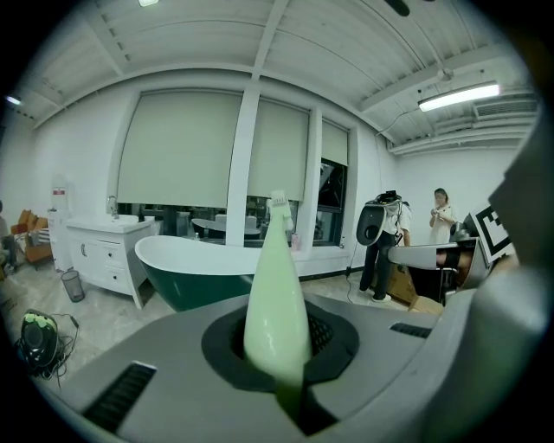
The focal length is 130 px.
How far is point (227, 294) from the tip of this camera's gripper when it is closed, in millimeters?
893

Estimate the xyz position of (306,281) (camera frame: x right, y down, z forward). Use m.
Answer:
(0.419, 0.837, 1.723)

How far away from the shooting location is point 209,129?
49.92 inches

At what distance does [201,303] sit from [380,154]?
11.282ft

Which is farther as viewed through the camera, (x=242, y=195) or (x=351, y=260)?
(x=351, y=260)

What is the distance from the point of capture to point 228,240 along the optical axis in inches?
54.65

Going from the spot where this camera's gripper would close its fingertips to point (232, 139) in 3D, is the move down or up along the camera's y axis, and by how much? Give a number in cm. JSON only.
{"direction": "up", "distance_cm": 104.5}

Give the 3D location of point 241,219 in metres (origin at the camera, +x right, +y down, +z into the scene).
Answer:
(-0.395, -0.032, 1.408)

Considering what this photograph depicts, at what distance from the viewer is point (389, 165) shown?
214.7 centimetres

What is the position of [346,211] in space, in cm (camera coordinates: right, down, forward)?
(116.4, -18.0, 203.5)

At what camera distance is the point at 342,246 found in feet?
6.793

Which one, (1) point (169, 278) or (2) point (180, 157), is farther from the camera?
(2) point (180, 157)

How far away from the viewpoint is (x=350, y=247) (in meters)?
1.959

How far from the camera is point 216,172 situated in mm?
1376

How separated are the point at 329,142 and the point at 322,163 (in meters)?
0.365

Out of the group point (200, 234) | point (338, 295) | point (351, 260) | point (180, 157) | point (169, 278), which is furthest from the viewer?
point (351, 260)

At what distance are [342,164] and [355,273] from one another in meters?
1.899

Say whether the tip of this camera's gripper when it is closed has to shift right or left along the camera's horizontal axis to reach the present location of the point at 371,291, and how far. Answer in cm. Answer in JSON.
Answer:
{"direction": "right", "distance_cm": 132.9}

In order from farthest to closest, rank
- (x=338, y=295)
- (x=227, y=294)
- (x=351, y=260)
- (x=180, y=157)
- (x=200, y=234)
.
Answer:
(x=351, y=260), (x=200, y=234), (x=338, y=295), (x=180, y=157), (x=227, y=294)

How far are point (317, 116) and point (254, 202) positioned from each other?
1532mm

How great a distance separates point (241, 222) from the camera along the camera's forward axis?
1.413m

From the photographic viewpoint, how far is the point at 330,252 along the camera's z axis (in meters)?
1.886

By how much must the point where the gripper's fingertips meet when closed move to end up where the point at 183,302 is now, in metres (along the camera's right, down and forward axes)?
(-0.631, 0.480, 0.568)

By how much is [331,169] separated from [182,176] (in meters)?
2.156

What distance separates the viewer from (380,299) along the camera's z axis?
1.237 m

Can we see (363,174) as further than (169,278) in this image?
Yes

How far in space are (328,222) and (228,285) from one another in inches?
78.83
